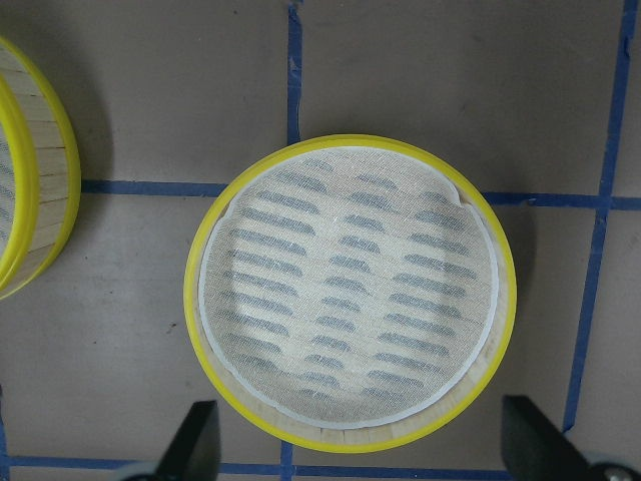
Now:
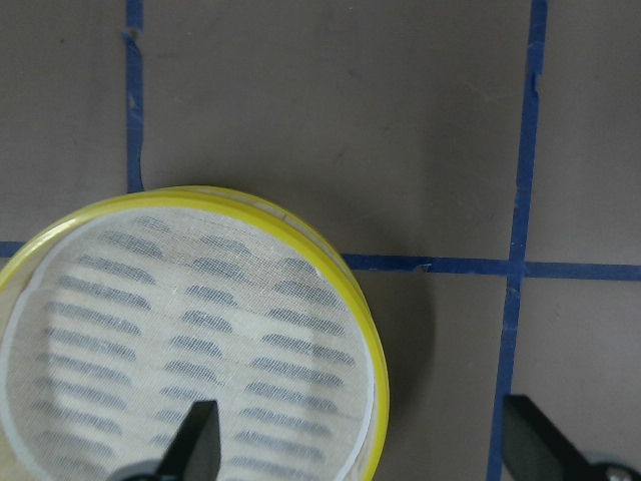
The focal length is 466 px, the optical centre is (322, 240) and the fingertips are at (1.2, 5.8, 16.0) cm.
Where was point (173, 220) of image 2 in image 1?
[338, 161]
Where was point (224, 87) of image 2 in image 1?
[370, 51]
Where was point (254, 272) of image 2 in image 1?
[400, 203]
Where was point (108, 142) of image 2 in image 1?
[272, 100]
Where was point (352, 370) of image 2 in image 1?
[476, 282]
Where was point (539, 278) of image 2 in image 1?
[622, 210]
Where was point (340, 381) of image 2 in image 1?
[464, 292]
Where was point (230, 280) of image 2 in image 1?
[380, 210]
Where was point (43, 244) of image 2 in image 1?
[239, 184]
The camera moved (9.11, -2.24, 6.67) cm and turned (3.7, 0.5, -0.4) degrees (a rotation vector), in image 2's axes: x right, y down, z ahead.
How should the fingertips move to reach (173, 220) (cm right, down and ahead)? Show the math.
Same point in image 1: (338, 161)
Lens distortion: small
Without the rotation = (338, 161) rotated by (-3.7, -0.5, 0.4) degrees = (334, 192)
Disparity in x = 334 − 173 = 161 px
Pixels from centre = 334 − 322 = 12 px
Depth = (focal length × move right − pixels from centre × move ahead) ÷ disparity = (466 × 9.11 − 12 × 6.67) ÷ 161 = (4245.26 − 80.04) ÷ 161 = 4165.22 ÷ 161 = 25.9 cm
Right of the camera = (x − centre x) × depth ÷ focal length = (173 − 322) × 25.9 ÷ 466 = -8.3 cm
Down from the camera = (y − centre y) × depth ÷ focal length = (220 − 240) × 25.9 ÷ 466 = -1.1 cm
From the fingertips = (right, down, depth) − fingertips = (-8.3, -1.1, 25.9) − (1.2, 5.8, 16.0) = (-9.5, -6.9, 9.9) cm
Would the fingertips close on that exact spot? no
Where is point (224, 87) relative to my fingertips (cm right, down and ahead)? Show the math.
Same point in image 1: (370, 51)
Lens distortion: small
Without the rotation = (370, 51) rotated by (-3.7, -0.5, 0.4) degrees = (366, 86)
Disparity in x = 366 − 224 = 142 px
Pixels from centre = 366 − 322 = 44 px
Depth = (focal length × move right − pixels from centre × move ahead) ÷ disparity = (466 × 9.11 − 44 × 6.67) ÷ 142 = (4245.26 − 293.48) ÷ 142 = 3951.78 ÷ 142 = 27.8 cm
Right of the camera = (x − centre x) × depth ÷ focal length = (224 − 322) × 27.8 ÷ 466 = -5.8 cm
Down from the camera = (y − centre y) × depth ÷ focal length = (87 − 240) × 27.8 ÷ 466 = -9.1 cm
From the fingertips = (right, down, depth) − fingertips = (-5.8, -9.1, 27.8) − (1.2, 5.8, 16.0) = (-7.0, -14.9, 11.8) cm
Would the fingertips close on that exact spot? no
